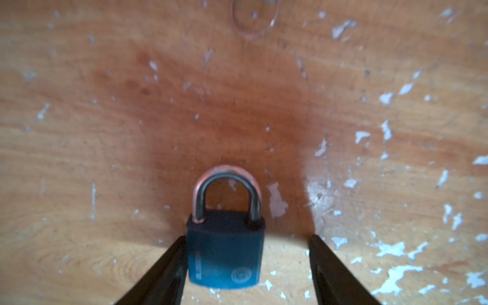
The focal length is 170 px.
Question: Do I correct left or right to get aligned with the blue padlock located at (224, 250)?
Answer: left

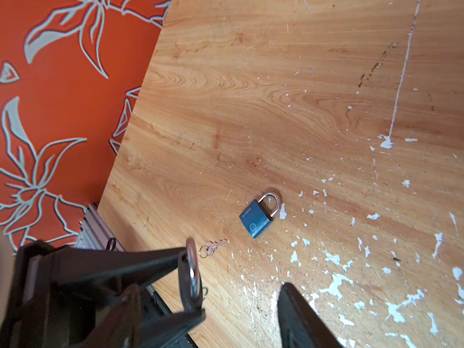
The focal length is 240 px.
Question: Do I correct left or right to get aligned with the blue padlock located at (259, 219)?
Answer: right

